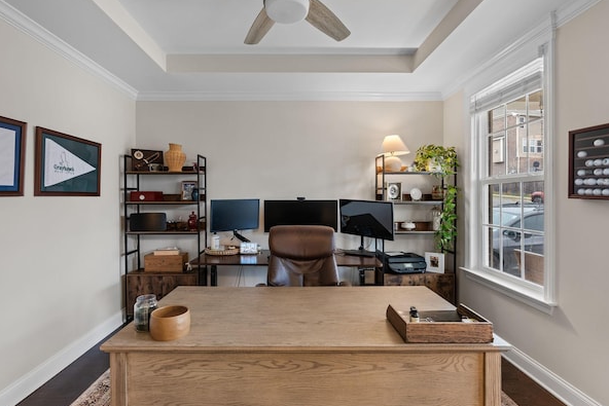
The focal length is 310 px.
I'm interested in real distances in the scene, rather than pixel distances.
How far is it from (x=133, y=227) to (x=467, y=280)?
11.7 feet

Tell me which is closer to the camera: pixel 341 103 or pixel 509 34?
pixel 509 34

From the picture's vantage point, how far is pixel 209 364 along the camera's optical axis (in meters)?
1.25

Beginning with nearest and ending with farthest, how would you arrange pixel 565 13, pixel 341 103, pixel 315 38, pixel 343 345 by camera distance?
pixel 343 345 < pixel 565 13 < pixel 315 38 < pixel 341 103

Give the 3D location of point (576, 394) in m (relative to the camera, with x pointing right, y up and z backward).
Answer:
(1.70, -1.19, -1.95)

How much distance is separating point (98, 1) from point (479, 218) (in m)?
3.57

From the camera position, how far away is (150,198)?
345 centimetres

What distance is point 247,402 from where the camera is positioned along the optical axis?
1.24 m

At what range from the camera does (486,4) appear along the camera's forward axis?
1963 millimetres

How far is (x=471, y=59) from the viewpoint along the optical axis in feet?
9.07

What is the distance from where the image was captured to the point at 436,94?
3665mm

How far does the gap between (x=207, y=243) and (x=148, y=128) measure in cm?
152

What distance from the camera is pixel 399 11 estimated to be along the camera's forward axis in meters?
2.38

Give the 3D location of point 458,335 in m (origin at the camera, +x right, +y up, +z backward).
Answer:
(0.61, -0.52, -1.23)

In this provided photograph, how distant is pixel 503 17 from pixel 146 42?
283 centimetres

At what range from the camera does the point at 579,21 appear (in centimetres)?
188

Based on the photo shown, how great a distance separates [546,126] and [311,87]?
2303 millimetres

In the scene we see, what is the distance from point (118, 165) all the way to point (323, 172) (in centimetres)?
226

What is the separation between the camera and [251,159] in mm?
3736

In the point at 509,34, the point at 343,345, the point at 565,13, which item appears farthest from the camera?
the point at 509,34

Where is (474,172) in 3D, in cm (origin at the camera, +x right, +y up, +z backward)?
(172, 31, -312)

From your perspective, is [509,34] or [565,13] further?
[509,34]
